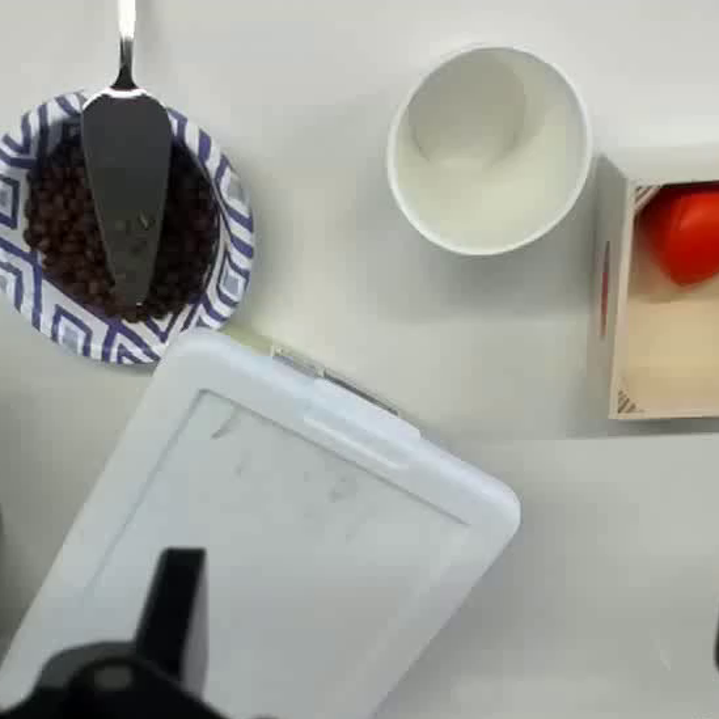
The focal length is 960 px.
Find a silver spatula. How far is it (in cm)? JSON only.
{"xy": [130, 169], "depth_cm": 50.3}
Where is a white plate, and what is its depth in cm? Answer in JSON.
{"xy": [4, 198], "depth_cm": 51.8}
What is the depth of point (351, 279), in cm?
56.1
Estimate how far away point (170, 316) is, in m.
0.546
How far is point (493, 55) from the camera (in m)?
0.457
